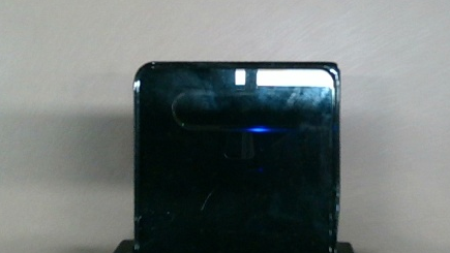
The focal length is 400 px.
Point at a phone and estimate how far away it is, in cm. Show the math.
Position in the image: (236, 139)
Edge pixels: (135, 209), (337, 209)
Apparent size = 337 − 135 = 202 px
Actual size ≈ 6.9 cm
Distance = focal length × actual size ÷ apparent size = 400 × 6.9 ÷ 202 = 13.7 cm
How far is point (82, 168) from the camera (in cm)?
17.0
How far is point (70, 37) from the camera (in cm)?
16.8
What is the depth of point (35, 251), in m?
0.171
